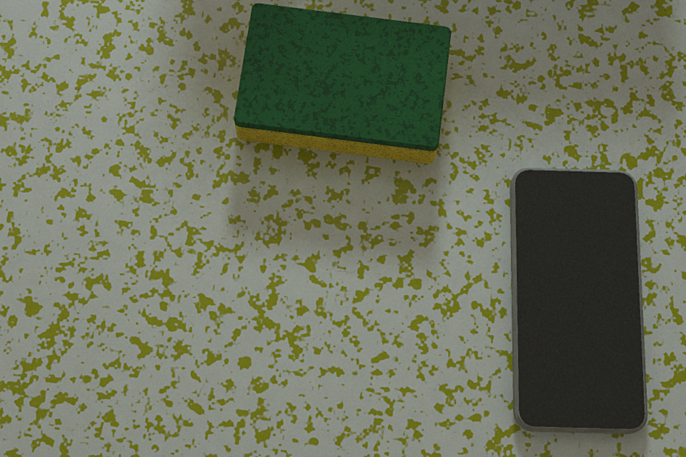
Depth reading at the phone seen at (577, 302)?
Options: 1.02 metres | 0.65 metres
0.65 metres

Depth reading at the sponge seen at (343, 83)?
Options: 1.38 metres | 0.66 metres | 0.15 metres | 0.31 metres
0.66 metres

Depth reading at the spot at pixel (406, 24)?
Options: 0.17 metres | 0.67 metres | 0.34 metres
0.67 metres

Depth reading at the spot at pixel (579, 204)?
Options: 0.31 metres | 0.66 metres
0.66 metres

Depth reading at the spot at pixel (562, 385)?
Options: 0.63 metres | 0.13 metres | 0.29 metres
0.63 metres

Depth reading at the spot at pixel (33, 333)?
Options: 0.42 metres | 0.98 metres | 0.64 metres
0.64 metres

